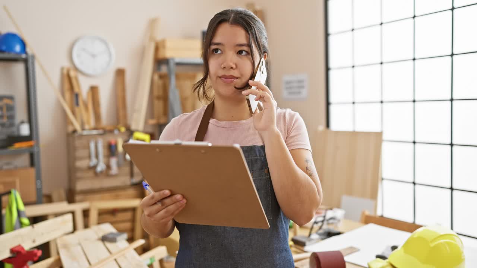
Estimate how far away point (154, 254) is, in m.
2.432
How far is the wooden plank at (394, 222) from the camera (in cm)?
220.1
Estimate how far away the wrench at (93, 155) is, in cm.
373.2
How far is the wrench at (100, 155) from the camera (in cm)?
376.2
